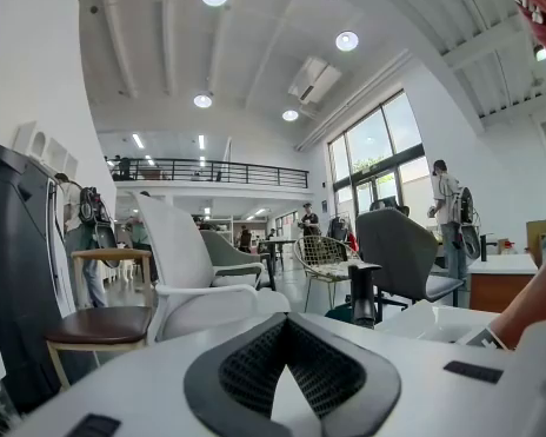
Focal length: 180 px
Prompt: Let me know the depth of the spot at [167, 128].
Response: Roughly 535.2 centimetres

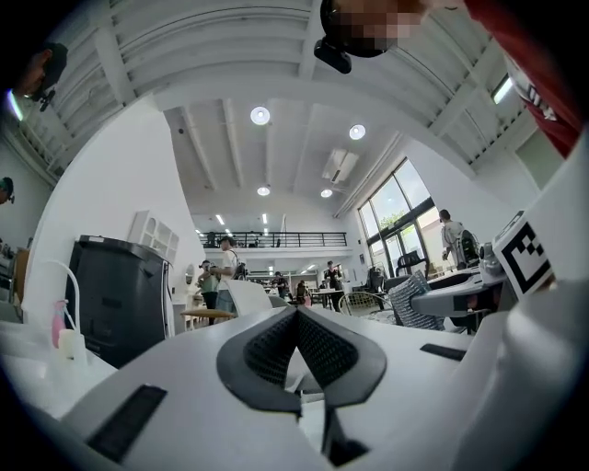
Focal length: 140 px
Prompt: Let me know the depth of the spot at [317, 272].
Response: Roughly 750.9 centimetres

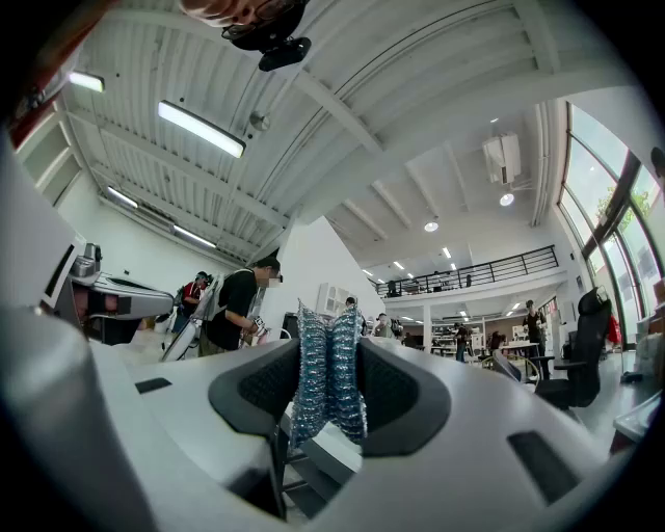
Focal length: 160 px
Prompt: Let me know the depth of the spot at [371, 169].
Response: Roughly 137.5 centimetres

